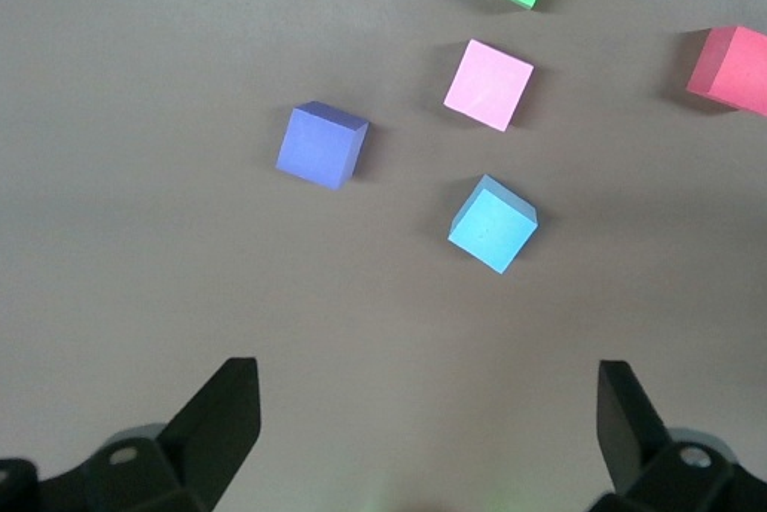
Q: In this wrist-cam shot, is the pink block seen at (x=745, y=66) right of the fingers? Yes or no?
A: yes
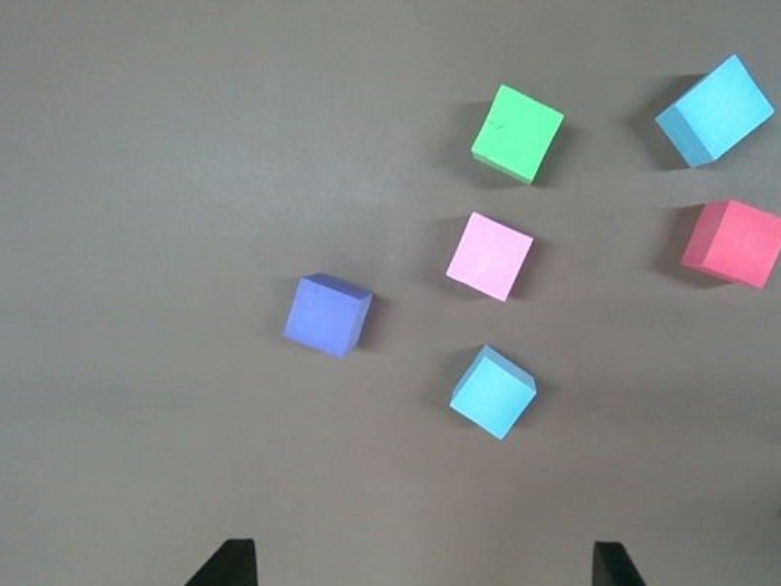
Q: In this wrist-cam shot, is the green cube seen at (x=519, y=128) right of the fingers? Yes or no?
A: yes
